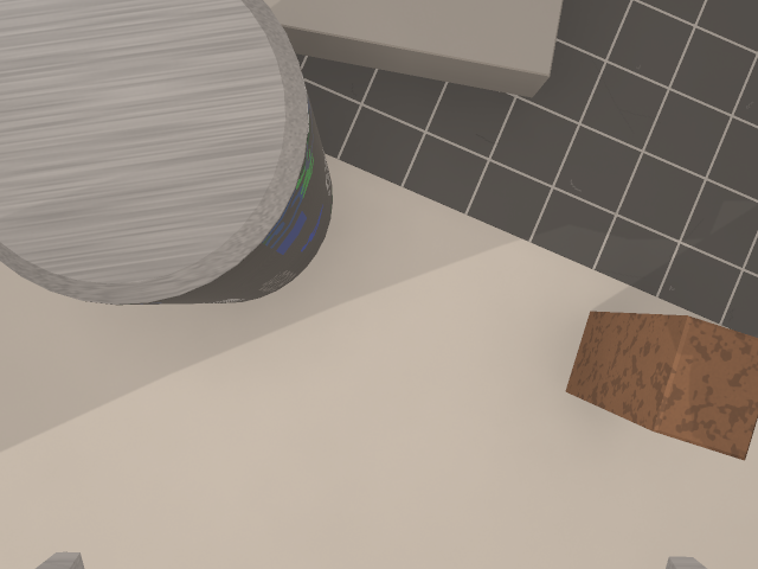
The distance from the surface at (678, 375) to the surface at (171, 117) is 13.3 cm.
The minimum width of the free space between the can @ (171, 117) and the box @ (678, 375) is 9.9 cm.
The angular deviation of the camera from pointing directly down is 2°.
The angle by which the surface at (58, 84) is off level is 0°.
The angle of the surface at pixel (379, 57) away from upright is 0°.
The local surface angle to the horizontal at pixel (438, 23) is 0°.
